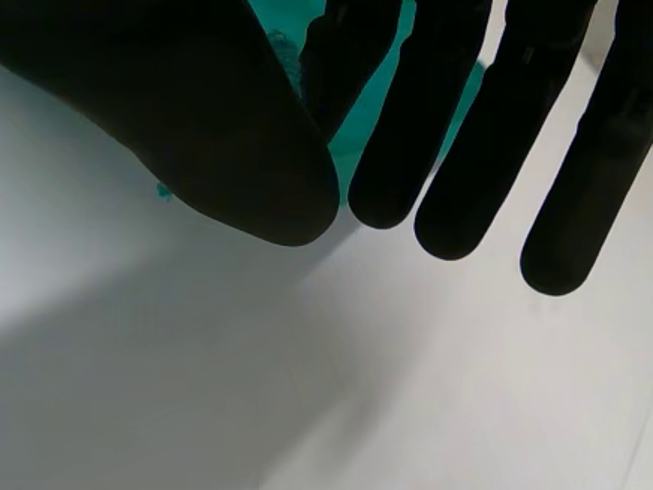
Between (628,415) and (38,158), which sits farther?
(628,415)

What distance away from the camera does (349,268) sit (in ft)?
0.854

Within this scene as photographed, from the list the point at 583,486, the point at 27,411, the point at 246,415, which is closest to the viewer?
the point at 27,411

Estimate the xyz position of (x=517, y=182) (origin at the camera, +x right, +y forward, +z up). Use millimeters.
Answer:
(127, 386, 42)

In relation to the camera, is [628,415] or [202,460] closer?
[202,460]

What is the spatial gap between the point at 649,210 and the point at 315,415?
42.2 cm

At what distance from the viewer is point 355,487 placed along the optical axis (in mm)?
206

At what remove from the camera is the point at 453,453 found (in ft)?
0.780

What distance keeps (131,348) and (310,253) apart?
8.8cm

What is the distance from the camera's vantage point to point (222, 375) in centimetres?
20.2

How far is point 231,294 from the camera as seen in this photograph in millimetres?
221

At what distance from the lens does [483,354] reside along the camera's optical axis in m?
0.279

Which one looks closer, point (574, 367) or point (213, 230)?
point (213, 230)

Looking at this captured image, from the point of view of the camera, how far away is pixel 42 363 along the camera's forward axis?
17.4 centimetres

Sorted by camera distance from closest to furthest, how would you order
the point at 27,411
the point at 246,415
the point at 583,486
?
1. the point at 27,411
2. the point at 246,415
3. the point at 583,486

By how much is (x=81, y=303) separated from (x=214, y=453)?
0.206 ft

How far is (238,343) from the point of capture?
0.694 feet

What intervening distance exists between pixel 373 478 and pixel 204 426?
6.7 cm

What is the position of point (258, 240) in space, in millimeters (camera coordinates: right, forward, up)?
(-27, 241, 2)

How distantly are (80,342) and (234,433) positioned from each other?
5.6 centimetres

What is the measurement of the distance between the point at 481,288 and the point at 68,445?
0.209 meters

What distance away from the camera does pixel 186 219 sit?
8.95 inches

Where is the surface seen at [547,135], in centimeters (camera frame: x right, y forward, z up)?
(17.3, 45.4, 8.6)
